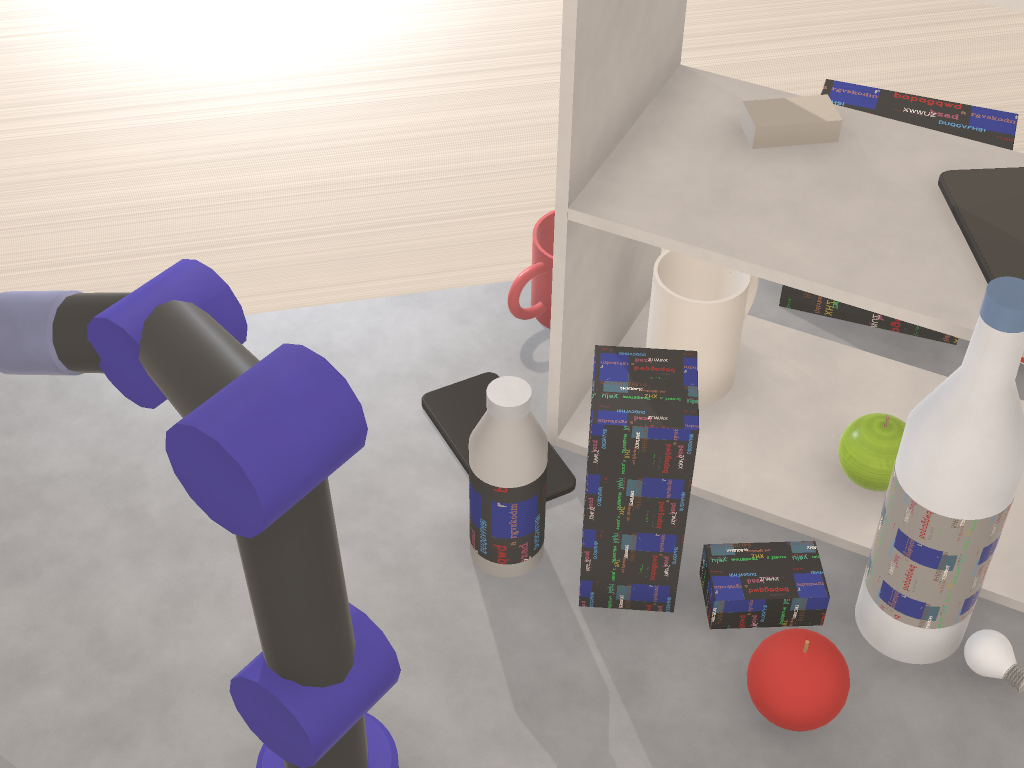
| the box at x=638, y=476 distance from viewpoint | 37.3 in |
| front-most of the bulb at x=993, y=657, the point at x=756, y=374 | The bulb at x=993, y=657 |
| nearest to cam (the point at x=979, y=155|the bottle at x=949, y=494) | The bottle at x=949, y=494 |
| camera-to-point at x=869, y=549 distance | 42.4 in |
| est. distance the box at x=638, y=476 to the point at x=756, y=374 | 11.7 in |
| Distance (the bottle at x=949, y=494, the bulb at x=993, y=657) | 6.1 in |
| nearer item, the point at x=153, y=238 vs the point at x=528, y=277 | The point at x=528, y=277 |
